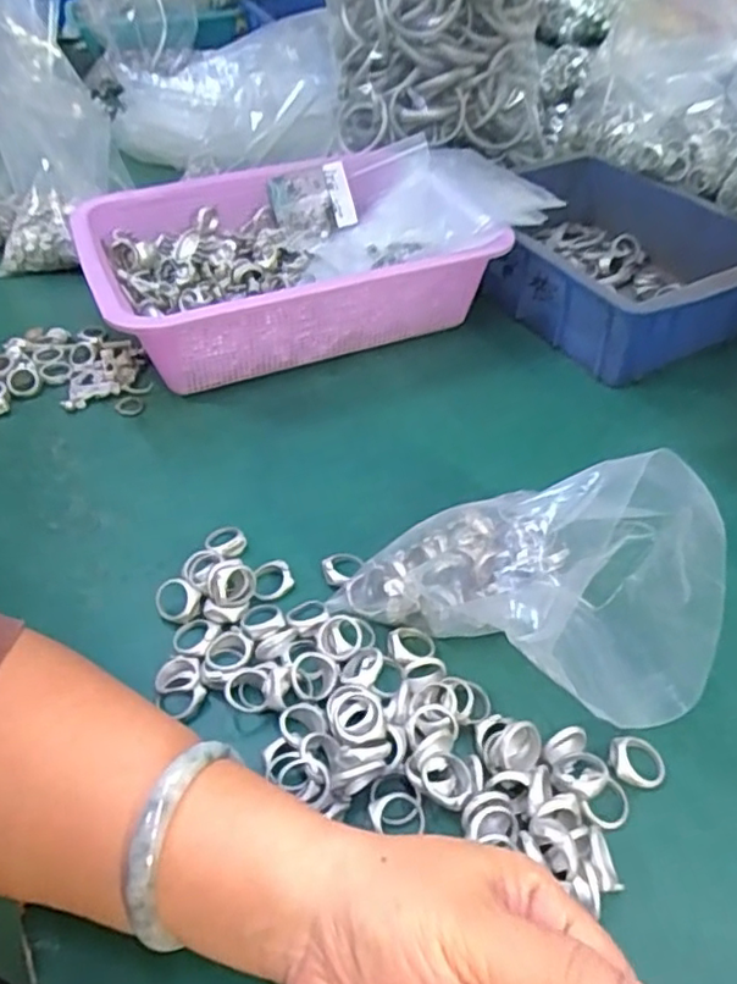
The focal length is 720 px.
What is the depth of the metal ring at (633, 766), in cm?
32.0
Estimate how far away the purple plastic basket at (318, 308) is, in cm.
58.2
